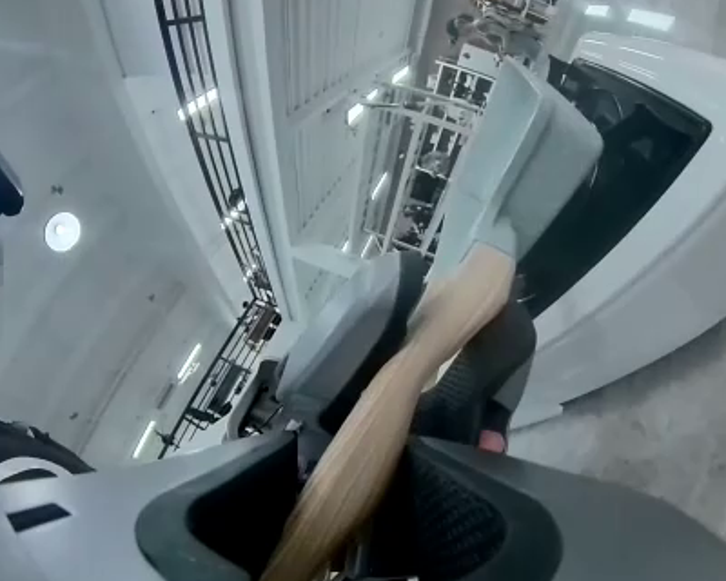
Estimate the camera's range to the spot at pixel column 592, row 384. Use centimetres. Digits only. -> 14.0
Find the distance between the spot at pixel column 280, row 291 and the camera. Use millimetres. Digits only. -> 4138
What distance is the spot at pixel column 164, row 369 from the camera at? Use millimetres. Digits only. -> 4923
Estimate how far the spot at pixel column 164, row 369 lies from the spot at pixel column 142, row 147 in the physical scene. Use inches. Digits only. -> 172.8
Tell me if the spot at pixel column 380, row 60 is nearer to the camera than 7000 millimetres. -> Yes
